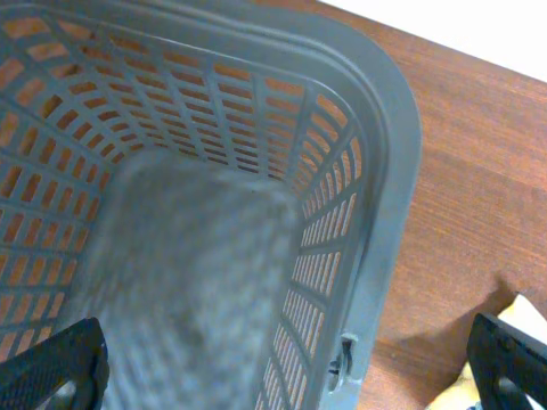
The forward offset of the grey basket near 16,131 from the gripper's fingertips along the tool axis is 22 centimeters.
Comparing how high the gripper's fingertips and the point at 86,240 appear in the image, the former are lower.
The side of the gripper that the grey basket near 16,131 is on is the left.
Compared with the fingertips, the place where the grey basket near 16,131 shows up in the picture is higher.
